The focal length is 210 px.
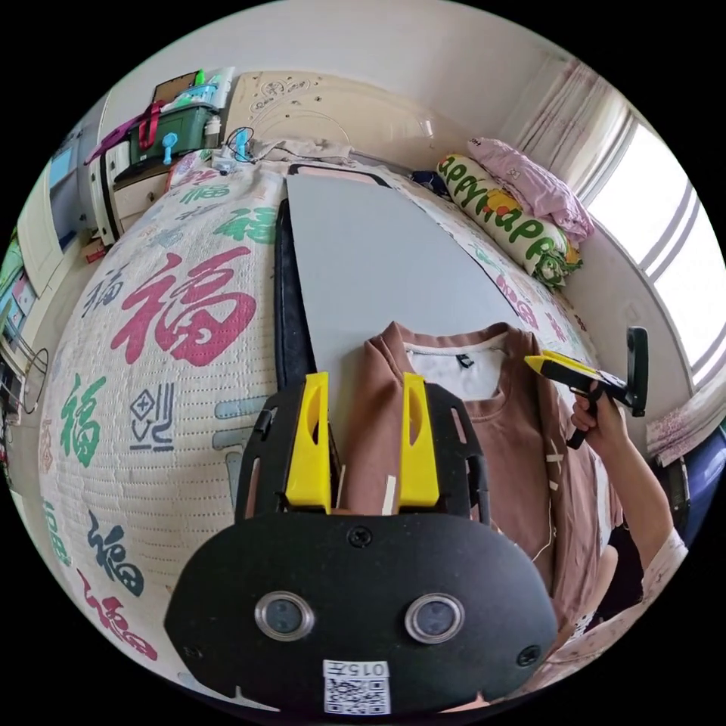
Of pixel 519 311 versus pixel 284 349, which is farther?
pixel 519 311

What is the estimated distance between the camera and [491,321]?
38.7cm

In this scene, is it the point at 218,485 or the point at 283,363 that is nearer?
the point at 218,485

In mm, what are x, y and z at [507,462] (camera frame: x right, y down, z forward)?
(184, 118, 224)

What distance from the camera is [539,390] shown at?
283mm

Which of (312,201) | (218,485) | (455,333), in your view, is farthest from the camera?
(312,201)

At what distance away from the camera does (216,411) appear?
7.12 inches

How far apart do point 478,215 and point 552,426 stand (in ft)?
4.209

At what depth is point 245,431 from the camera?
181 mm

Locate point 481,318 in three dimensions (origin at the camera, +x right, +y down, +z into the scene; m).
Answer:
(0.230, -0.104, 0.378)

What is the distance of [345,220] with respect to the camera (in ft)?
1.383

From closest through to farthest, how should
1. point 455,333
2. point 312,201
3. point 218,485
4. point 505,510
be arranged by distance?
point 218,485 → point 505,510 → point 455,333 → point 312,201

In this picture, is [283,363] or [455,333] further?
[455,333]

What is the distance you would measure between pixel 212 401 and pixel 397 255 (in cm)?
40.6

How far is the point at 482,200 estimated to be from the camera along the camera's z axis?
897mm

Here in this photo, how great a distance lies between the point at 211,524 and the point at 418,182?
1869 millimetres

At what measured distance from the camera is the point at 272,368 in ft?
0.731

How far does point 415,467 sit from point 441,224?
89.3 centimetres

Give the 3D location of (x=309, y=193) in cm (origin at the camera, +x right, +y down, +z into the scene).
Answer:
(-15.7, -50.1, 46.8)

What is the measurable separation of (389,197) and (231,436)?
87.8 cm

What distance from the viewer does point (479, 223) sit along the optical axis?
97.7 centimetres

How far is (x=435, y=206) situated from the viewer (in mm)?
857

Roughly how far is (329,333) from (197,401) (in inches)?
6.57
